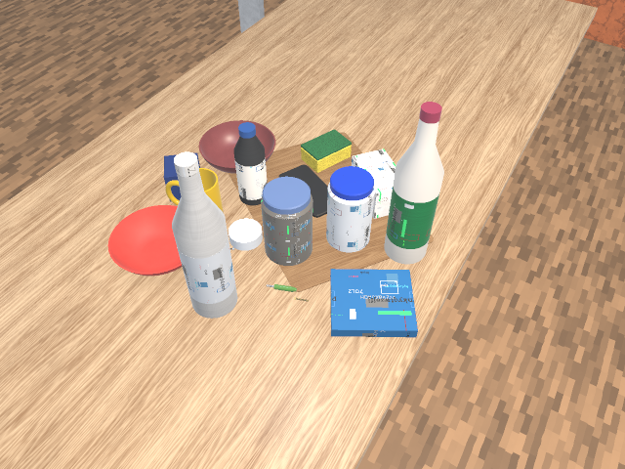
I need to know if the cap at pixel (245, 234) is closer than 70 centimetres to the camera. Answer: no
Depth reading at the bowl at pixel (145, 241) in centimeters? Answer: 101.6
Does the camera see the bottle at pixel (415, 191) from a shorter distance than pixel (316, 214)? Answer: yes
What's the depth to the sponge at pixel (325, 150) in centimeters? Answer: 114.0
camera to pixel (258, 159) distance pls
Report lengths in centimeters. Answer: 101.0
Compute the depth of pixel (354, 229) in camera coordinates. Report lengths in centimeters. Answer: 95.3
